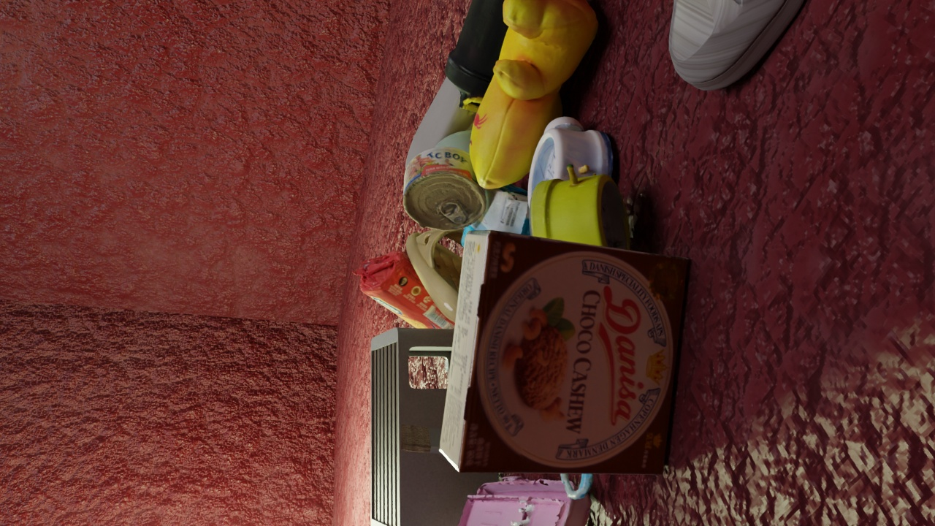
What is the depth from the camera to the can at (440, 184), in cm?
69.8
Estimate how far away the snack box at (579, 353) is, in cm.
42.7
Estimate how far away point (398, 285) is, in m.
0.886
